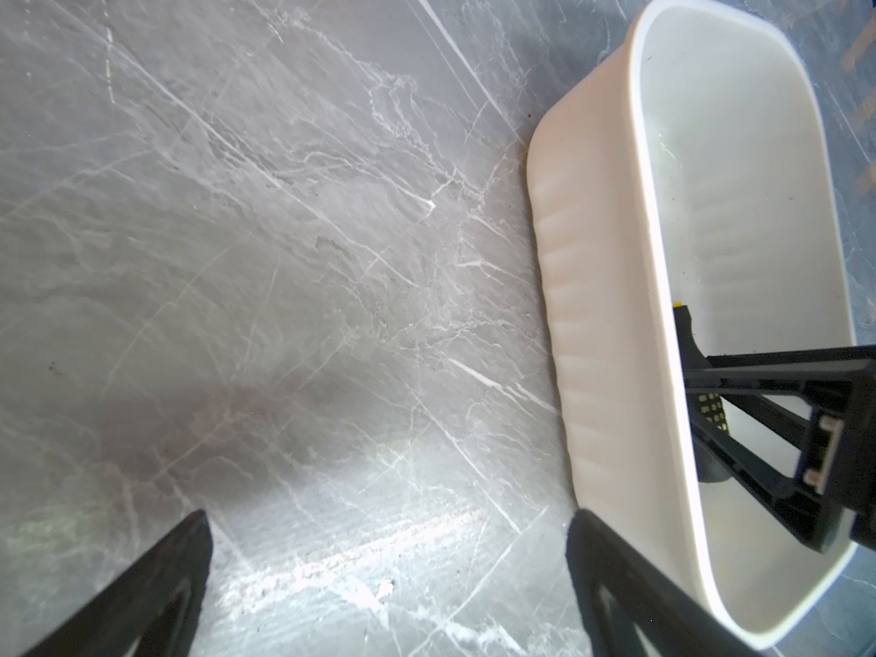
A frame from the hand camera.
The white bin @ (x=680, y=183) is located 283 mm from the end effector's fingertips.
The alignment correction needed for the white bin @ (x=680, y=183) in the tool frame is 195 mm right and 55 mm up.
